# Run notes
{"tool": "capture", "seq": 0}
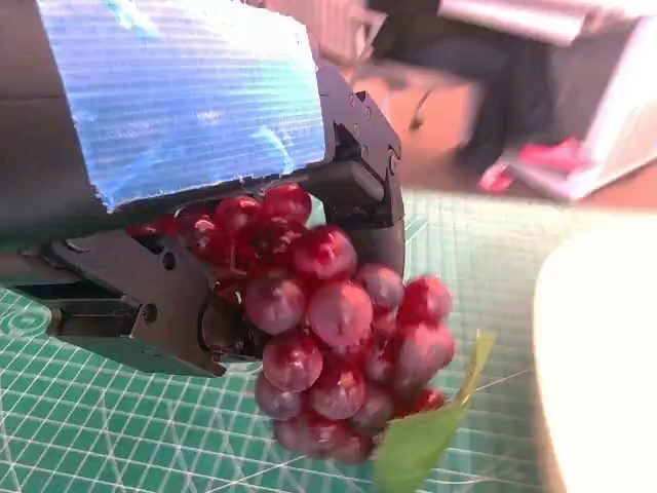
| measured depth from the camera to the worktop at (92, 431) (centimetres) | 18.7 |
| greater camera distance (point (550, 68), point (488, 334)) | point (550, 68) |
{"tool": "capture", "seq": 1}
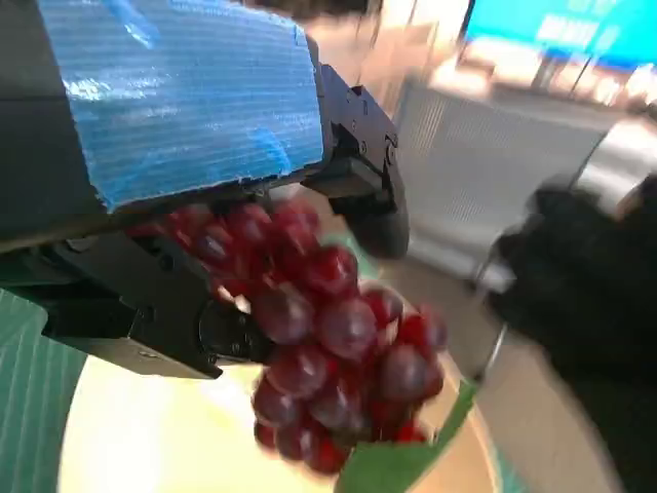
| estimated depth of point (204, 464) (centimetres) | 24.5 |
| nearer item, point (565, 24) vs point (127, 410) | point (127, 410) |
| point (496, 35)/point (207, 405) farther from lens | point (496, 35) |
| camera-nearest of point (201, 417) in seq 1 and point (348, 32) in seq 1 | point (201, 417) in seq 1 |
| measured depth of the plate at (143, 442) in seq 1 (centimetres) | 24.1 |
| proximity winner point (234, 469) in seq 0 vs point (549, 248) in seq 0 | point (234, 469) in seq 0 |
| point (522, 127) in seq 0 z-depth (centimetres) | 155.6 |
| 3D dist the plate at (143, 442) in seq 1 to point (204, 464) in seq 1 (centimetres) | 3.9 |
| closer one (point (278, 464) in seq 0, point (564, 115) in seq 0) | point (278, 464) in seq 0 |
